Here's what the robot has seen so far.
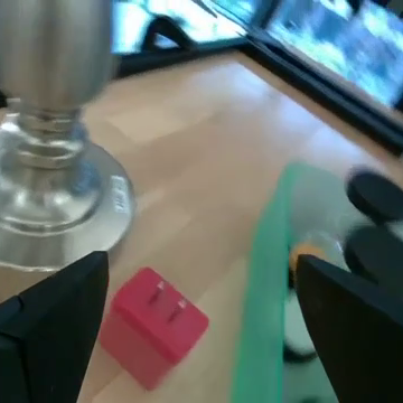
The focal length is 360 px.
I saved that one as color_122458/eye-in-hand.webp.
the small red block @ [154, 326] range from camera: 0.174 m
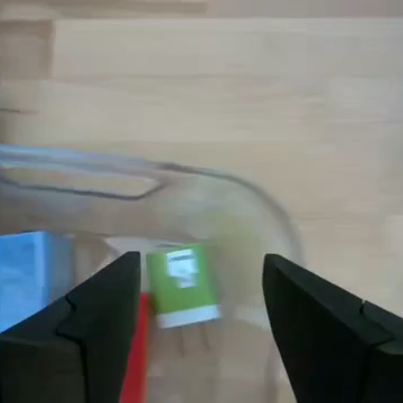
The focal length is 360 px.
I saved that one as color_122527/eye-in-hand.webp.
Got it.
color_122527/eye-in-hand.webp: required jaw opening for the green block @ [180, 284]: 0.030 m
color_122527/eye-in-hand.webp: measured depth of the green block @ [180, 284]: 0.179 m
